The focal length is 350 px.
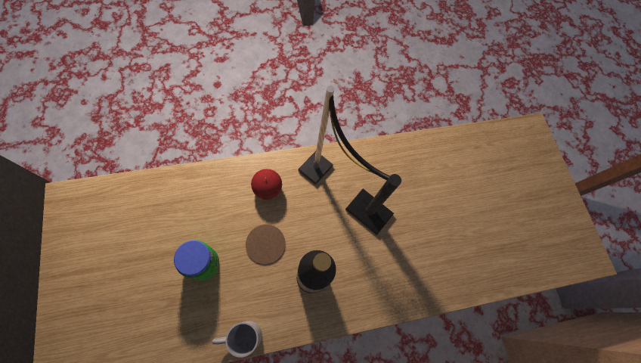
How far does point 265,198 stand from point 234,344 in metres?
0.34

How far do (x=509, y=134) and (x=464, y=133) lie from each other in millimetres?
142

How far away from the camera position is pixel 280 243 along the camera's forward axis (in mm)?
889

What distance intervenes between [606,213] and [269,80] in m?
1.80

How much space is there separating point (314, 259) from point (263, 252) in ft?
1.05

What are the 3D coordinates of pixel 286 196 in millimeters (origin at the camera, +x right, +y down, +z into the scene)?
(-91, 40, 938)

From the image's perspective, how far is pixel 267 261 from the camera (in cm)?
87.1

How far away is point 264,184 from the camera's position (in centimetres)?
86.9

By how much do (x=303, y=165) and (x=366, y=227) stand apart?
9.48 inches

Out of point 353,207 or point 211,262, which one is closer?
point 211,262

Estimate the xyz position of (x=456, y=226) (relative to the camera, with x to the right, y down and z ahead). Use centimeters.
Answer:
(37.3, 12.3, 95.0)

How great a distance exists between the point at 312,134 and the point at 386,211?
0.87m

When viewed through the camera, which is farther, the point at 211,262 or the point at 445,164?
the point at 445,164

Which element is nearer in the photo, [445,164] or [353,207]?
[353,207]

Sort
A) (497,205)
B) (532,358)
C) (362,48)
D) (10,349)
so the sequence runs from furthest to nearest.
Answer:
(362,48) → (532,358) → (497,205) → (10,349)

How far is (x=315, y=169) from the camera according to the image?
95.6cm

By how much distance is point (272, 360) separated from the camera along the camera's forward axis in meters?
1.36

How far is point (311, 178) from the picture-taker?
94.7 cm

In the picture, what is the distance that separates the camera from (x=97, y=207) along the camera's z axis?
88.5 centimetres

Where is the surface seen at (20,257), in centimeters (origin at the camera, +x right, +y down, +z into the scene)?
(-66.4, 16.8, 77.0)

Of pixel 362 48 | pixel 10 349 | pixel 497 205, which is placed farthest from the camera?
pixel 362 48

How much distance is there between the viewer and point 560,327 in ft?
4.61

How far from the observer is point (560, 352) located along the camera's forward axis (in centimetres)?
114.3
